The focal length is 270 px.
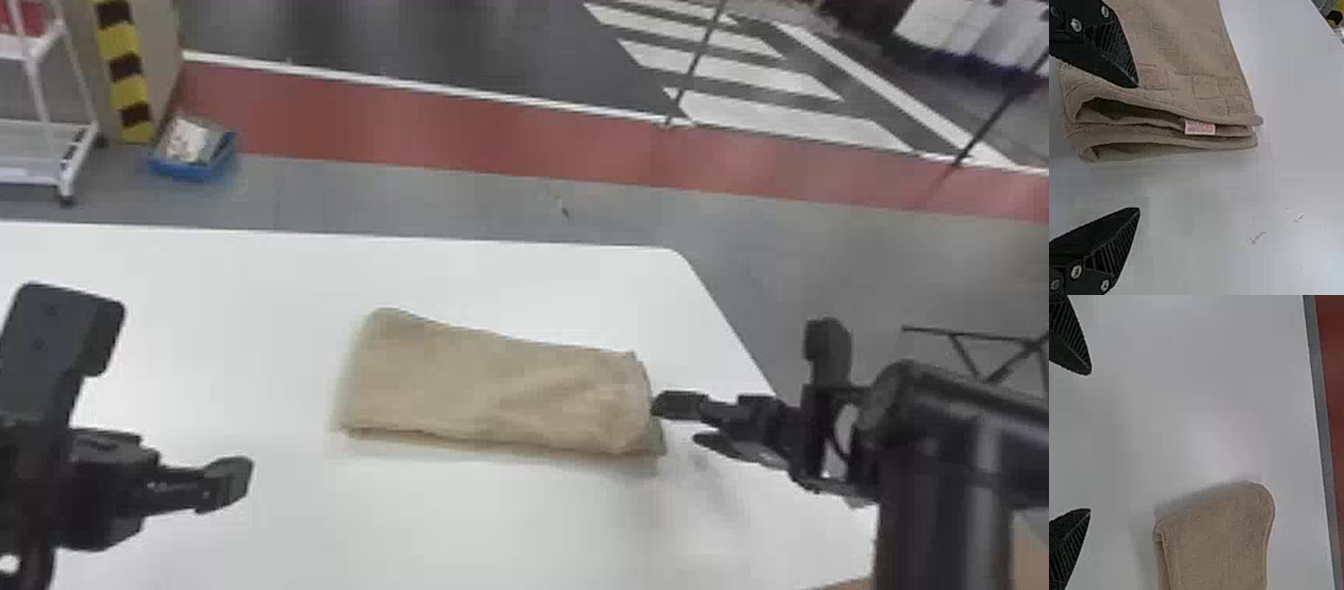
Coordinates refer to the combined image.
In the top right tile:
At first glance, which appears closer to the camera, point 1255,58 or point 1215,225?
point 1215,225

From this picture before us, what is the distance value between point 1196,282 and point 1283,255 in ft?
0.263

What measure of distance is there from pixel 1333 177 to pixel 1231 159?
124mm

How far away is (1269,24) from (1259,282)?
1.161ft

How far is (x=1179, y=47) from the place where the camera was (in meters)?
0.294

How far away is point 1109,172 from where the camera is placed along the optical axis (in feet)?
0.740

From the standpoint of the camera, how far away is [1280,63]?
353mm

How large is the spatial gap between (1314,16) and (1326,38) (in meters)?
0.055

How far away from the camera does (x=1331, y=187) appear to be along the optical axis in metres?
0.275

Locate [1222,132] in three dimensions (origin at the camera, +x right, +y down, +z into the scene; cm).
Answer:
(2.5, -1.4, 24.9)

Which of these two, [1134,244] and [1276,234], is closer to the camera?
[1134,244]

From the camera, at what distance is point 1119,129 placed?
0.219m

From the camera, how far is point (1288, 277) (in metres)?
0.217

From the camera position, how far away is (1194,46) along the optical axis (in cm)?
30.3

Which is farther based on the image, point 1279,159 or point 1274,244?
point 1279,159

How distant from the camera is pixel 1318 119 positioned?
321 mm

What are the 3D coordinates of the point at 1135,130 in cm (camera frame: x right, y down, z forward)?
(-4.7, -1.3, 22.3)
